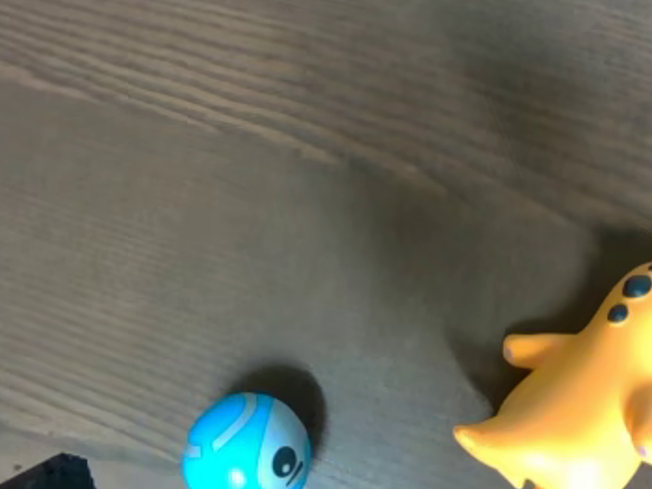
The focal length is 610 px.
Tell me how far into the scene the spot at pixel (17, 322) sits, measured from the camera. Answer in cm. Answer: about 34.8 cm
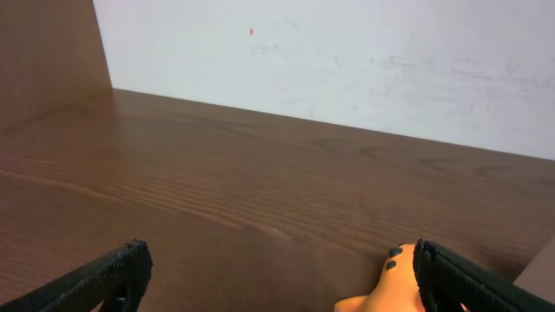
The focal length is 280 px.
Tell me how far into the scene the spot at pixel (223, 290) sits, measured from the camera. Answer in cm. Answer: about 26.3 cm
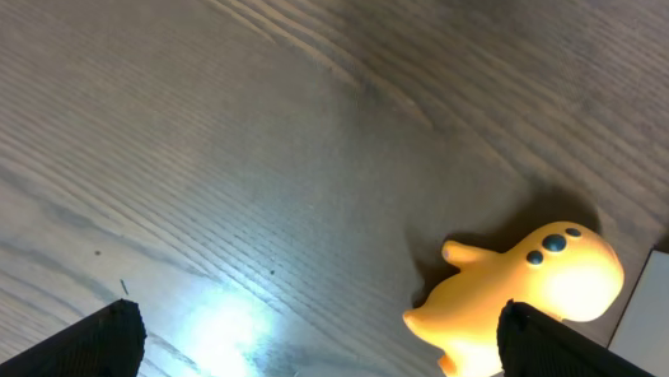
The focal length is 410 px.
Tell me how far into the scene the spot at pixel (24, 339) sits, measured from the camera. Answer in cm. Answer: about 31.7 cm
